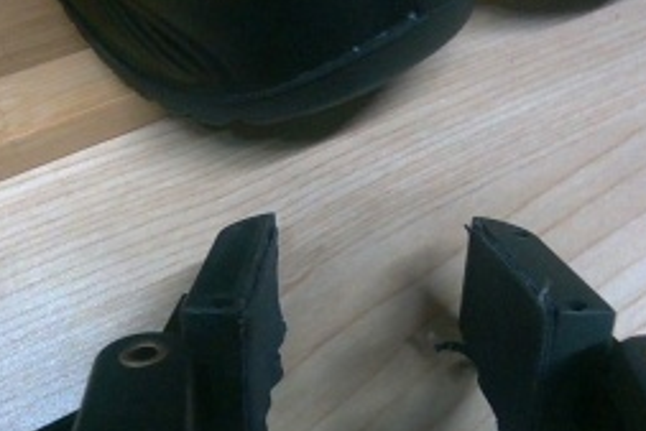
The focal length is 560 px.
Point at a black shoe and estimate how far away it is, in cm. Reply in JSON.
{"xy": [251, 31], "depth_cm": 9.6}
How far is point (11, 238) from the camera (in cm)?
11.9
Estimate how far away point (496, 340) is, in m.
0.08
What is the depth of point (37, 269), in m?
0.12
